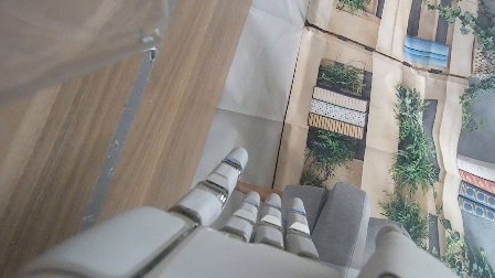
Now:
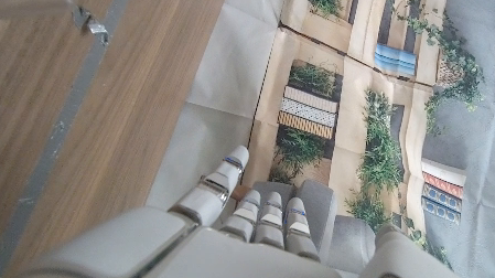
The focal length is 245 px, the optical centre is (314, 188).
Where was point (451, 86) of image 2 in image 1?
[488, 77]
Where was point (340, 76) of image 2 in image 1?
[369, 73]
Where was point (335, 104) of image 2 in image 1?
[365, 102]
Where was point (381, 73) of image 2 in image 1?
[412, 67]
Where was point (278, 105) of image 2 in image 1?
[307, 106]
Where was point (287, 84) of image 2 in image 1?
[315, 84]
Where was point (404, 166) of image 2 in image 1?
[439, 164]
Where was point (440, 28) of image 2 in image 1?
[475, 14]
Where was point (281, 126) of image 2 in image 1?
[311, 128]
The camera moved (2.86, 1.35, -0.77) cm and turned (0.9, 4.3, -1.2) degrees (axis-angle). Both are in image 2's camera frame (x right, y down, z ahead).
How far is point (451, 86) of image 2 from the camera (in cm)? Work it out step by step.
Same point in image 1: (488, 77)
Lens distortion: small, but non-square pixels can throw off triangulation
Depth ~ 68.2 cm
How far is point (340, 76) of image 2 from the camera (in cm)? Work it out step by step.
Same point in image 1: (369, 73)
Lens distortion: small, but non-square pixels can throw off triangulation
Depth ~ 60.3 cm
